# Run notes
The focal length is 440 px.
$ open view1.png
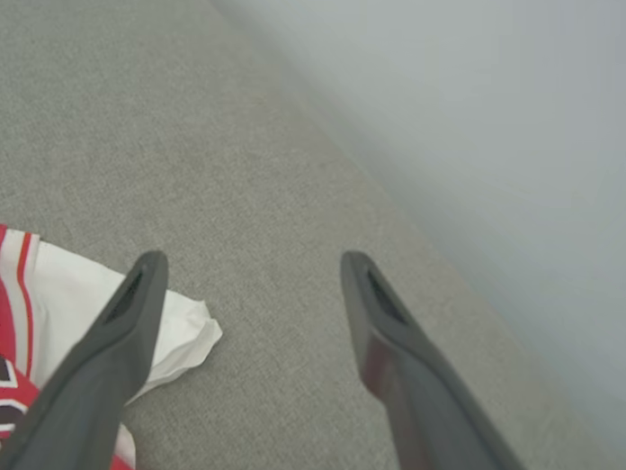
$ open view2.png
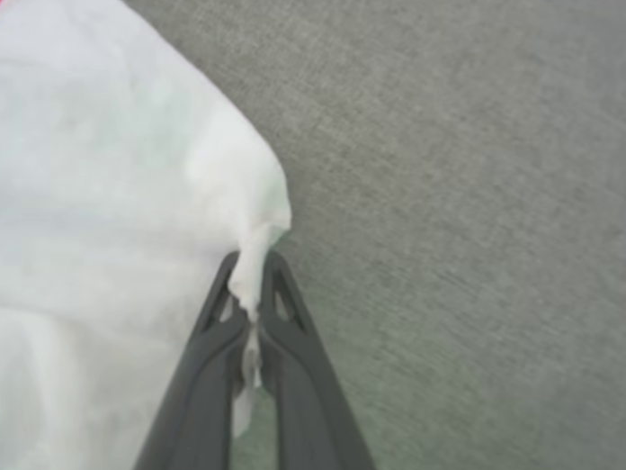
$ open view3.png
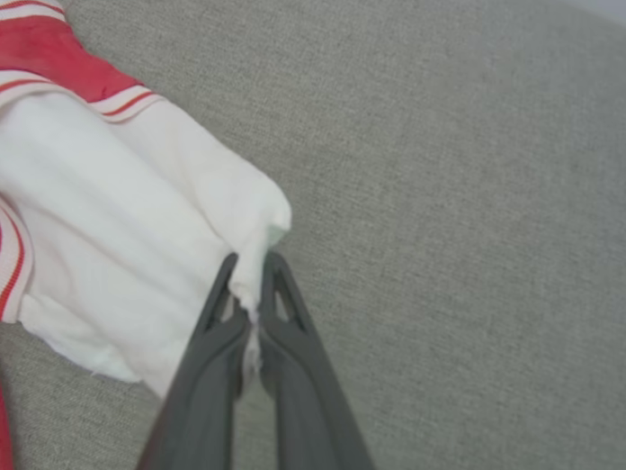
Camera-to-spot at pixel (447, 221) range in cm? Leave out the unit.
21.4
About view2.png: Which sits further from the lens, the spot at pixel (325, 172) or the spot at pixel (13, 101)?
spot at pixel (325, 172)
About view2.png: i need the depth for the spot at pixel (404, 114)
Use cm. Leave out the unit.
12.6
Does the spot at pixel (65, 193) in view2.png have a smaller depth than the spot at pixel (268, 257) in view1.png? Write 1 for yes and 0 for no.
1
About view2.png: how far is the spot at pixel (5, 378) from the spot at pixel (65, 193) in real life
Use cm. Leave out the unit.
4.3
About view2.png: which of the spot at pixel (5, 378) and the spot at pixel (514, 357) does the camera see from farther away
spot at pixel (514, 357)
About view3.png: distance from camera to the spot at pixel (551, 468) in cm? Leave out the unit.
19.0
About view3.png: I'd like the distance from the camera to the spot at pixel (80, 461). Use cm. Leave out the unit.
14.5
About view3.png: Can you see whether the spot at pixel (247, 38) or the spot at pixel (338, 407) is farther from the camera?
spot at pixel (247, 38)
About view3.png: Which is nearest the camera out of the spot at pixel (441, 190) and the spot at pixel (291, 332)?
spot at pixel (291, 332)
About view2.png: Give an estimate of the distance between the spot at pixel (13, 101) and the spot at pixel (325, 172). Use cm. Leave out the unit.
7.7
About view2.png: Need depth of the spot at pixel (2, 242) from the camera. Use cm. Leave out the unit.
9.0
